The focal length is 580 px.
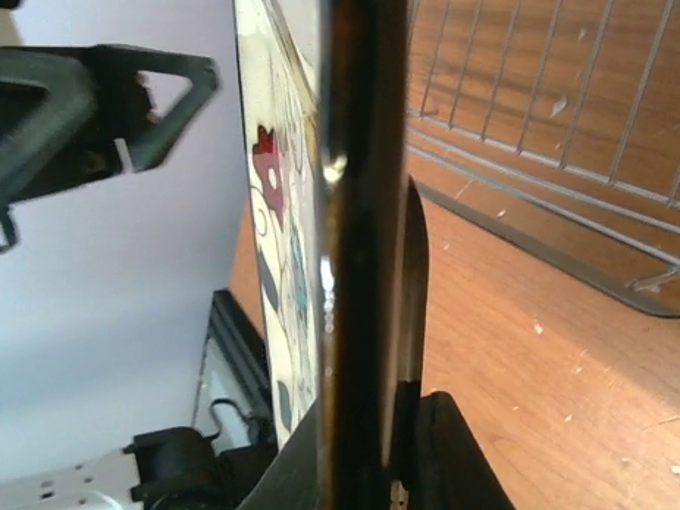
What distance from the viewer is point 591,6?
28.1cm

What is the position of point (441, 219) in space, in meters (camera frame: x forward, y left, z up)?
(0.391, -0.070, 0.024)

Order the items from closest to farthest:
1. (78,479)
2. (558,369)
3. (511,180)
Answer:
(558,369) < (511,180) < (78,479)

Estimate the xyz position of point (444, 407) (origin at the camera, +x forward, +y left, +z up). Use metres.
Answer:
(0.087, -0.016, -0.023)

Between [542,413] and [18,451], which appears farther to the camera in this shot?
[18,451]

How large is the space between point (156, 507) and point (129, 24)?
0.494 meters

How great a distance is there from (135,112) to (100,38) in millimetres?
408

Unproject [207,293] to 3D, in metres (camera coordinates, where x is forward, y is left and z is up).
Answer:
(0.820, 0.183, -0.052)

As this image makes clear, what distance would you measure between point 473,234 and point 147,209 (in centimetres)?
49.6

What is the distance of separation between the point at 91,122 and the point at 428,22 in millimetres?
239

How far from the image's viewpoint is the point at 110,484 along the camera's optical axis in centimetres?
49.5

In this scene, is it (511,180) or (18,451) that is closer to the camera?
(511,180)

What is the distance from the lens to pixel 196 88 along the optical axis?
0.269 metres

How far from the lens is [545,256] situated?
0.310m

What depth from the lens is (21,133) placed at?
8.53 inches

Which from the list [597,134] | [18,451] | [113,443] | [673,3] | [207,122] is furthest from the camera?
[113,443]

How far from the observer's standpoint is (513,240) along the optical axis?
0.332 meters

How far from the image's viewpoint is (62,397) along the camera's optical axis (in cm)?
78.9

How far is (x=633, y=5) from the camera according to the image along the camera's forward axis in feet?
0.853

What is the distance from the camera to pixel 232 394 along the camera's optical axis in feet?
2.453

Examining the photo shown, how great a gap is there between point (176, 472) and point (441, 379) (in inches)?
10.30

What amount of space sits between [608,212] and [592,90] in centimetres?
6.4

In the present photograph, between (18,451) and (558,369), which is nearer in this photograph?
(558,369)
